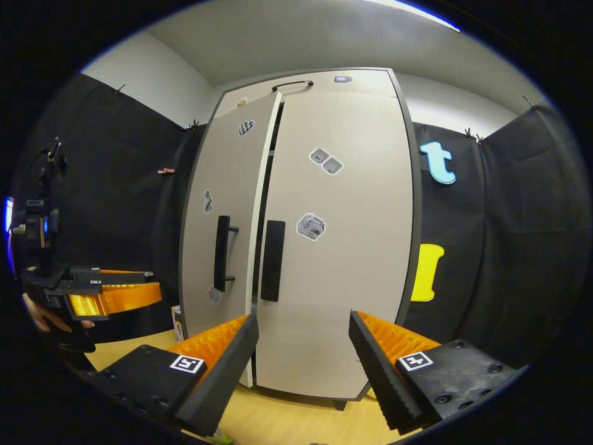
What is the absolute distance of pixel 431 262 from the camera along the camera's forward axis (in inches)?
28.76

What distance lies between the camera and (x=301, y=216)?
10.67 inches

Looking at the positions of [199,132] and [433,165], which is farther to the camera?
[199,132]

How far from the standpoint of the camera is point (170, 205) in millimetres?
1020

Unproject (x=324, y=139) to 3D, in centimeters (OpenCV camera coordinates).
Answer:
(4.3, -14.5, 27.8)

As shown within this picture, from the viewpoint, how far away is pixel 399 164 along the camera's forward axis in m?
0.26

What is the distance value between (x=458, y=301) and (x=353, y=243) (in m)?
0.91

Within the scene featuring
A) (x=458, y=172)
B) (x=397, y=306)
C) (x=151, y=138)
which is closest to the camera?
(x=397, y=306)

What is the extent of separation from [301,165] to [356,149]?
8.8 centimetres

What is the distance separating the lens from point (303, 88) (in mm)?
405

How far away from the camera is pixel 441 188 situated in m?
0.75

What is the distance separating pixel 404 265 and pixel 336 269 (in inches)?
3.89

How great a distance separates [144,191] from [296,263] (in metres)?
1.12

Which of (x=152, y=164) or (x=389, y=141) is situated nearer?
(x=389, y=141)

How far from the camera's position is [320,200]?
0.882 feet

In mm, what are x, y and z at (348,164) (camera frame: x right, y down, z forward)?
(74, -96, 268)

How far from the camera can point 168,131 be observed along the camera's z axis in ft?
3.26

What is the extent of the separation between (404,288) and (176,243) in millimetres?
1180

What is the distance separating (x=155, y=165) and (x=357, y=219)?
125.1 centimetres

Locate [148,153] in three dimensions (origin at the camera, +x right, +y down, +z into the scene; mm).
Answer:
(-908, -486, 882)

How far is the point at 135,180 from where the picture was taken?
0.82m

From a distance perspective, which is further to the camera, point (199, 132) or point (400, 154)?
point (199, 132)

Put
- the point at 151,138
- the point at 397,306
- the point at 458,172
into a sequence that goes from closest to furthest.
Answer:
1. the point at 397,306
2. the point at 458,172
3. the point at 151,138
